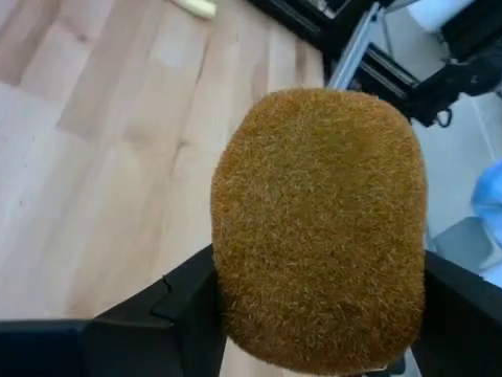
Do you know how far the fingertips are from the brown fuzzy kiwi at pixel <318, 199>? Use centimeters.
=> 4.2 cm.
